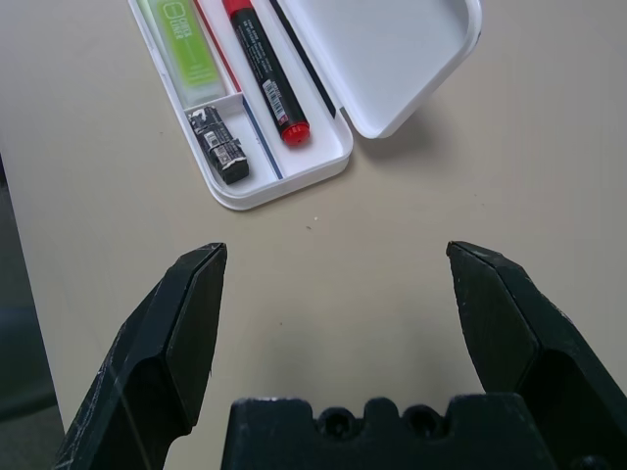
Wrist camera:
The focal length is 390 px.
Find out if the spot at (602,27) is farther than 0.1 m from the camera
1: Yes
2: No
1
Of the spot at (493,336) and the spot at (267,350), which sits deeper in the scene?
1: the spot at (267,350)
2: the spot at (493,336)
1
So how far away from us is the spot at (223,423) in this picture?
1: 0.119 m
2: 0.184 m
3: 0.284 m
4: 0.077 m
2
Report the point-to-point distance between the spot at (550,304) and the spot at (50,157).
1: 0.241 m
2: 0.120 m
1
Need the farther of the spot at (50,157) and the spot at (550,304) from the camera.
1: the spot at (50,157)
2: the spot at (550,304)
1
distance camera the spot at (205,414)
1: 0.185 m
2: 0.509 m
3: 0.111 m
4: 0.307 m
1
